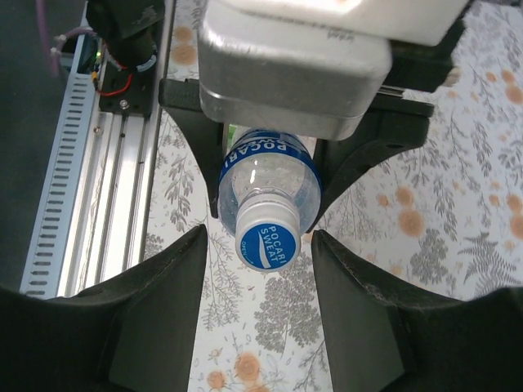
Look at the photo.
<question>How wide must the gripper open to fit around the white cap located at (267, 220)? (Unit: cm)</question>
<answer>Just about 2.8 cm.</answer>
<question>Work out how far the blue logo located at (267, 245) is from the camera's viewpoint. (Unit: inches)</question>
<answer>5.5 in.</answer>
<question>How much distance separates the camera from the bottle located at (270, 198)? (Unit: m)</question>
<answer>I'd estimate 0.155 m.</answer>
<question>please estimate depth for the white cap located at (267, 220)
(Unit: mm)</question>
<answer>About 138 mm.</answer>
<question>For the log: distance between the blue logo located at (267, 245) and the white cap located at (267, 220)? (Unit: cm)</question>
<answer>Estimated: 1.1 cm.</answer>
